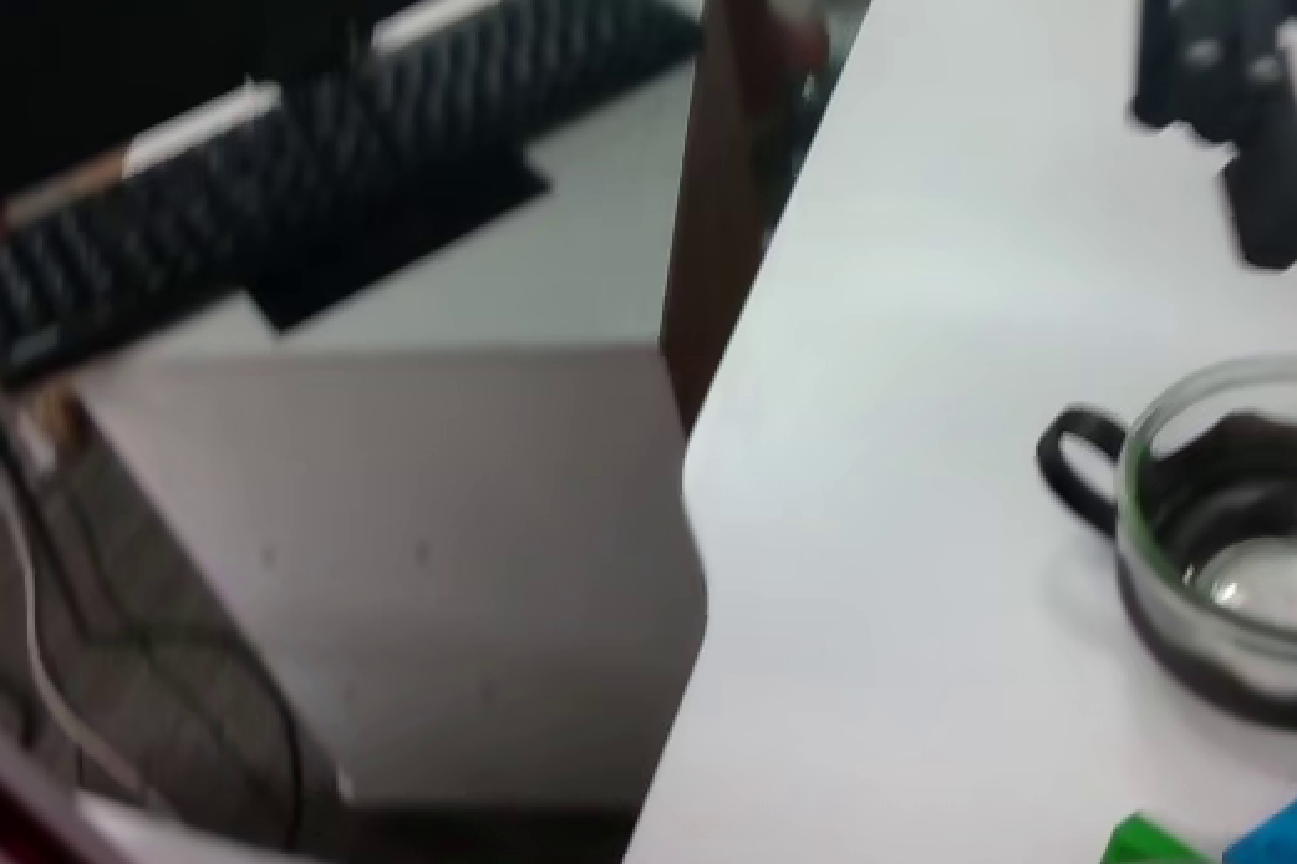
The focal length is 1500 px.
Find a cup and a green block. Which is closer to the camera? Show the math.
Cup: pixel (1288, 521), depth ~ 35.0 cm
Green block: pixel (1138, 842), depth ~ 30.1 cm
Comparison: 30.1 < 35.0
Closer: green block
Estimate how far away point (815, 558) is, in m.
0.379
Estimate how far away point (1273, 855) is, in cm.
29.8
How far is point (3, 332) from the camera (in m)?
0.750
